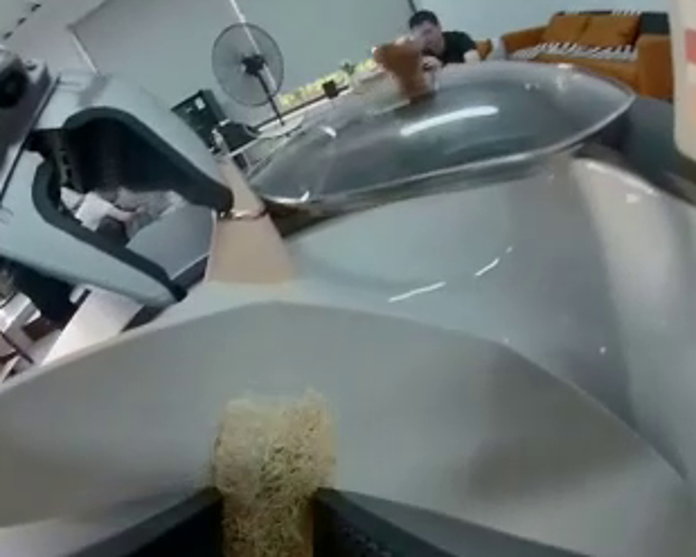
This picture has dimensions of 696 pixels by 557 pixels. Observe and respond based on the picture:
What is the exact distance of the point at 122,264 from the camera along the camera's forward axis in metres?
0.13

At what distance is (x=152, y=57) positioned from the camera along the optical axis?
2.99m

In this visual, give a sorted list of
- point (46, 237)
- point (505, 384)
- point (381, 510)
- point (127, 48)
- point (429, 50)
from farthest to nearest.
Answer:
point (127, 48), point (429, 50), point (505, 384), point (46, 237), point (381, 510)

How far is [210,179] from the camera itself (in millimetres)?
164

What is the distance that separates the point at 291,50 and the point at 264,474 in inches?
156.85

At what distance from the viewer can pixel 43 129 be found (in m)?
0.12

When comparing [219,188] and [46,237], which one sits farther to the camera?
[219,188]

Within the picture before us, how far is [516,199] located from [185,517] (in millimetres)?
238

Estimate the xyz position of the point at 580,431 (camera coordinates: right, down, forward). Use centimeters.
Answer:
(12.5, 7.4, 15.6)

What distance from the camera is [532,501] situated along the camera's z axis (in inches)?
6.15

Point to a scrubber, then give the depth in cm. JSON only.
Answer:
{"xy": [273, 454], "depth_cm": 9.6}

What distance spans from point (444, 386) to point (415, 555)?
0.12 metres

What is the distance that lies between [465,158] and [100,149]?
219 millimetres

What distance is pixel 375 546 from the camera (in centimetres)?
6.7

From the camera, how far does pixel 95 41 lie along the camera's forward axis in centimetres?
275.1

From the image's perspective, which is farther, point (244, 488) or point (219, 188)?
point (219, 188)

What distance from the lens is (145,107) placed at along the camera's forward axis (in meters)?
0.15

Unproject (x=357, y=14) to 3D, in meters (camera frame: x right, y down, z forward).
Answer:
(0.199, -2.685, 3.136)
